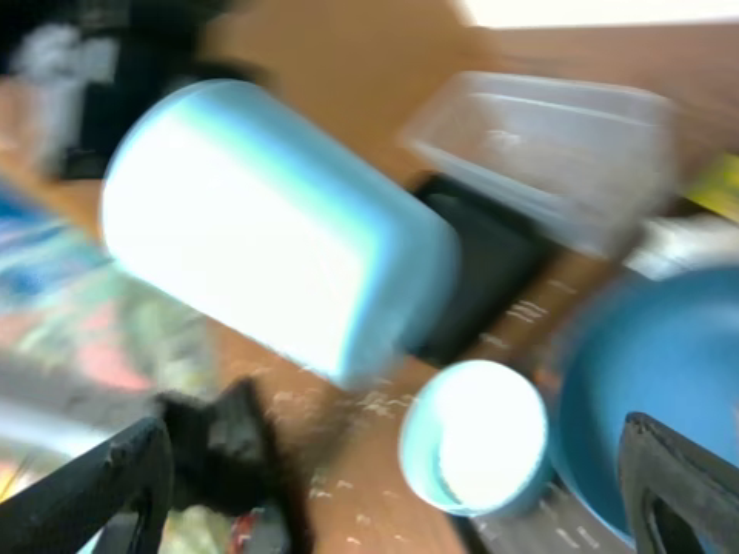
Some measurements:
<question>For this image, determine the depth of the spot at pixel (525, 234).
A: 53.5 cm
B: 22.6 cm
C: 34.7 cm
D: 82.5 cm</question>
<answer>A</answer>
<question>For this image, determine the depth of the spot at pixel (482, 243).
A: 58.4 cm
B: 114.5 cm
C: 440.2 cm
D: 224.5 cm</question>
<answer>A</answer>
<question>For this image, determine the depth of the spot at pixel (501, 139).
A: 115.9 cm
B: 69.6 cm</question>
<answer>B</answer>
